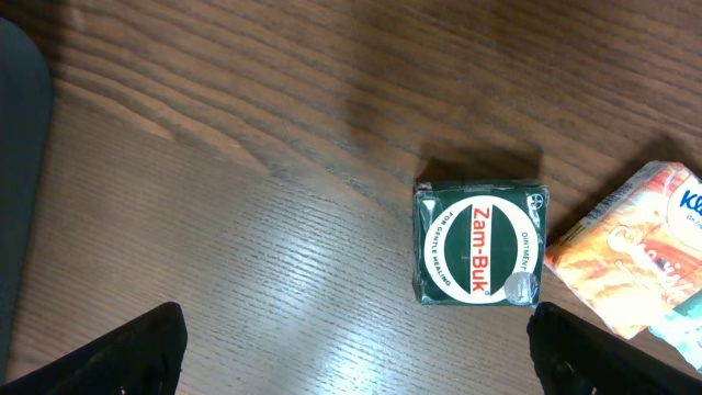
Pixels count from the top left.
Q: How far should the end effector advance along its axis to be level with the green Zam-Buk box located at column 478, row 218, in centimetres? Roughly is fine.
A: 8 cm
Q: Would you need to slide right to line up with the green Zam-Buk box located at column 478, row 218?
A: yes
